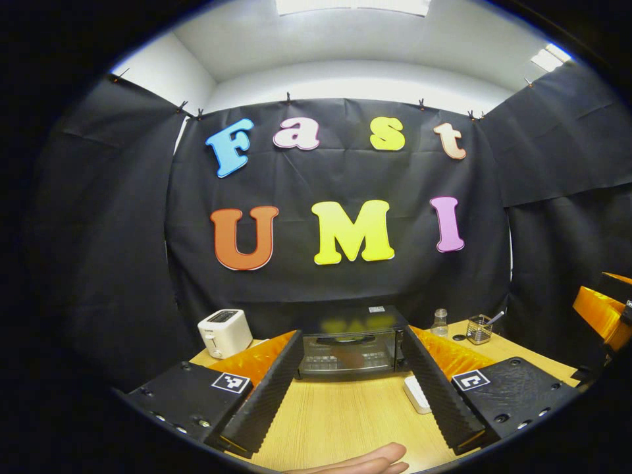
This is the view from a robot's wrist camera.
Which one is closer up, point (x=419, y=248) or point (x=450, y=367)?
Point (x=450, y=367)
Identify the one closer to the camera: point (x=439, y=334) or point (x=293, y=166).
Point (x=439, y=334)
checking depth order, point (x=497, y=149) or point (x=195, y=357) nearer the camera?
Point (x=195, y=357)
